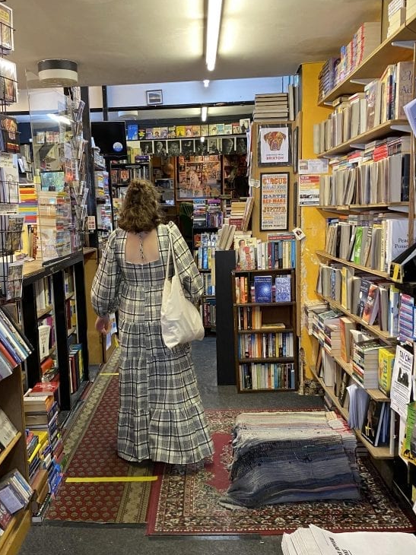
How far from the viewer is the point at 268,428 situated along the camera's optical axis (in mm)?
3371

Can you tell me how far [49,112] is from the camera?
445cm

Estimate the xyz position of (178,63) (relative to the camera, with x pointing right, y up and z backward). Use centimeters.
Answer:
(-27, 190, -516)

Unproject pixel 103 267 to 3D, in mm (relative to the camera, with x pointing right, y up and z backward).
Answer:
(-645, 62, -3442)

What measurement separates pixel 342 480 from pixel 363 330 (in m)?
1.03

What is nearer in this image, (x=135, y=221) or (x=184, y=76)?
(x=135, y=221)

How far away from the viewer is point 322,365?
4.79m

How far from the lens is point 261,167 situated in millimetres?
5372

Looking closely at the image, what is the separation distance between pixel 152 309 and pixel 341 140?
74.9 inches

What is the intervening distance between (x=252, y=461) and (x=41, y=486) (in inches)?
46.4

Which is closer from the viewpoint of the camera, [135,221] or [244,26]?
[135,221]

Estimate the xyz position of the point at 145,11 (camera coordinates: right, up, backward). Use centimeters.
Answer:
(-40, 169, -370)

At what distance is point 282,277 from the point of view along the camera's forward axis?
16.7 feet

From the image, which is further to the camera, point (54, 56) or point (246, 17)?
point (54, 56)

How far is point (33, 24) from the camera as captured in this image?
153 inches

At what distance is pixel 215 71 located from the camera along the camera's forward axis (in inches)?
220

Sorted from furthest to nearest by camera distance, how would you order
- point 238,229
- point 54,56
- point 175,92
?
point 175,92
point 238,229
point 54,56

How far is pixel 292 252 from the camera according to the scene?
5097 millimetres

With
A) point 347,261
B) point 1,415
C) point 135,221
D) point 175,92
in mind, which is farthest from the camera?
point 175,92

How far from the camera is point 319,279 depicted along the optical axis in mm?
4892

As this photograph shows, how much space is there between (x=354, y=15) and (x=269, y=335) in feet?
8.54

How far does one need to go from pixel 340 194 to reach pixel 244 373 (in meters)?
1.85

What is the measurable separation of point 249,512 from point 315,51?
11.9ft
